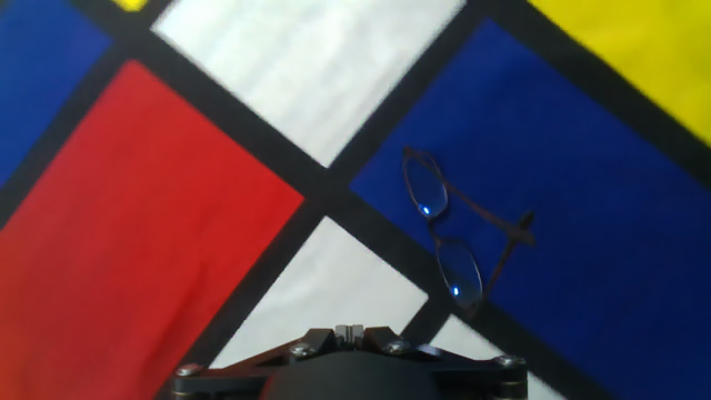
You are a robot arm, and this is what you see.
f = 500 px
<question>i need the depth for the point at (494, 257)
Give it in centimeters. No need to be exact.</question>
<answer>36 centimeters</answer>
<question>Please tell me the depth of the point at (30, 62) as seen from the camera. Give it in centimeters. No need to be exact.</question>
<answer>38 centimeters</answer>
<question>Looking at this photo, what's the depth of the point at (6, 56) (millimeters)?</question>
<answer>383 millimeters</answer>
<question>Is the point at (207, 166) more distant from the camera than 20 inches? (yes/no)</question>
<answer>No</answer>
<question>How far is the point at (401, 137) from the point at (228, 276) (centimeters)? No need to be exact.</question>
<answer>16 centimeters</answer>
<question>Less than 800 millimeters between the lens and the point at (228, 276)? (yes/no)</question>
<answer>Yes</answer>
